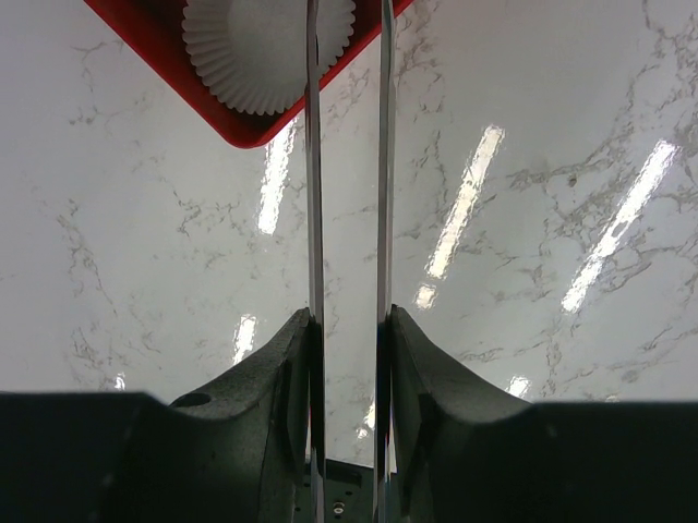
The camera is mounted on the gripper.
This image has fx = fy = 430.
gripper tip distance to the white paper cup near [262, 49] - 15.3 cm.
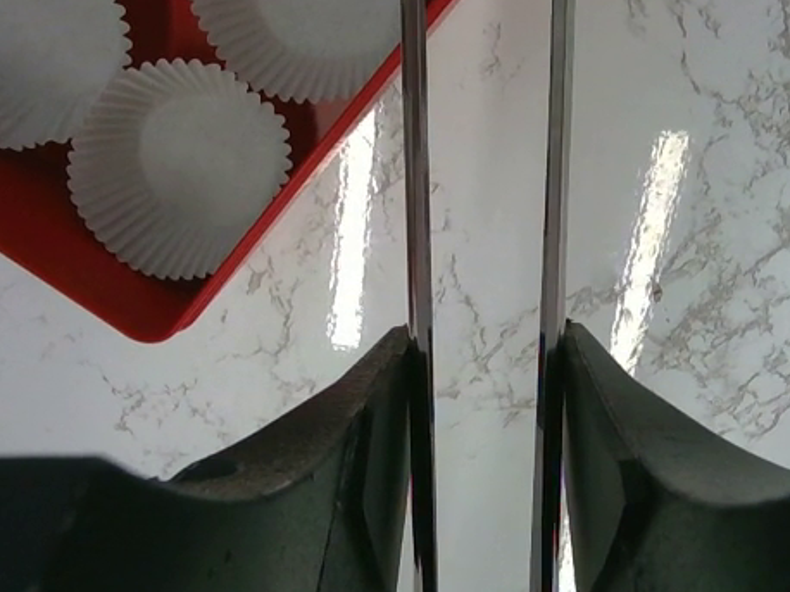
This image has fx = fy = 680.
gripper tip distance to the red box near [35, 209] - 17.6 cm.
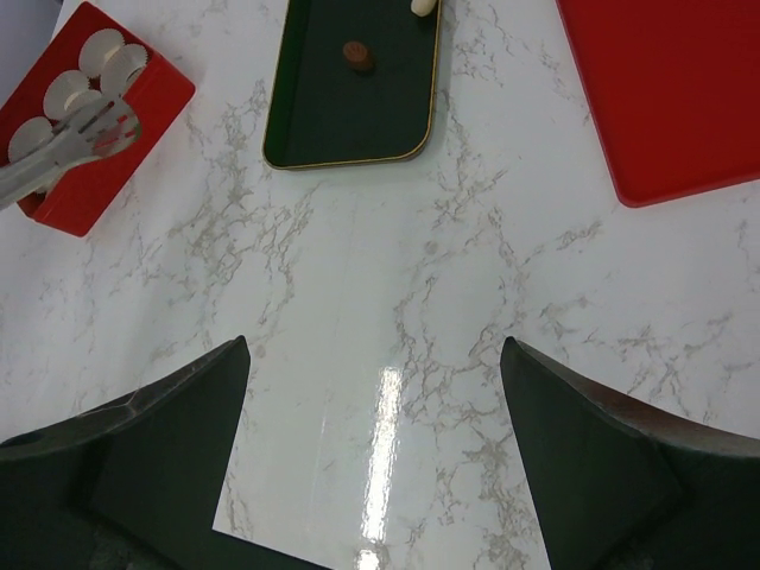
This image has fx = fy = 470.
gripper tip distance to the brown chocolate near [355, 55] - 41.9 cm.
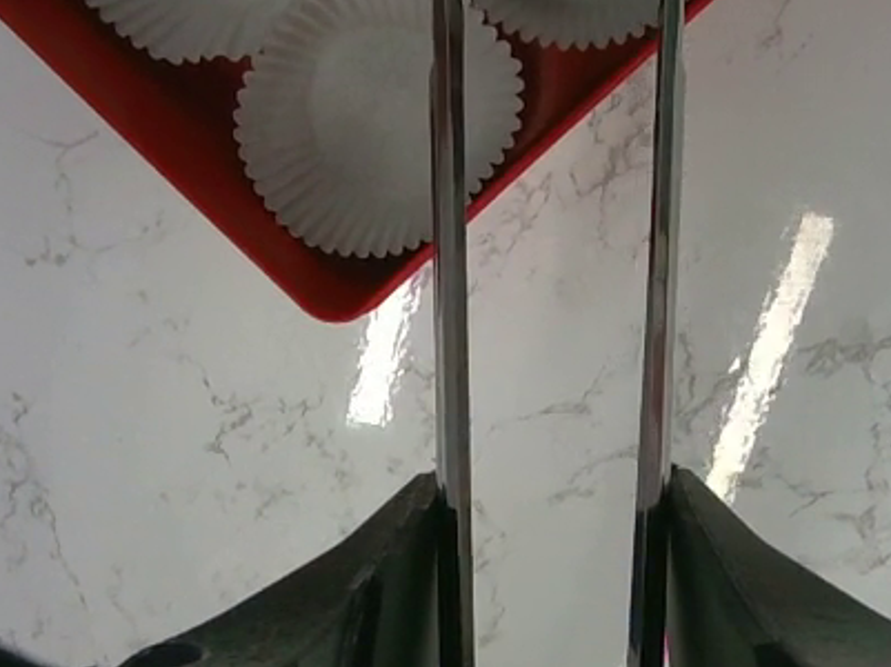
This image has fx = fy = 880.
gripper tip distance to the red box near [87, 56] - 16.6 cm.
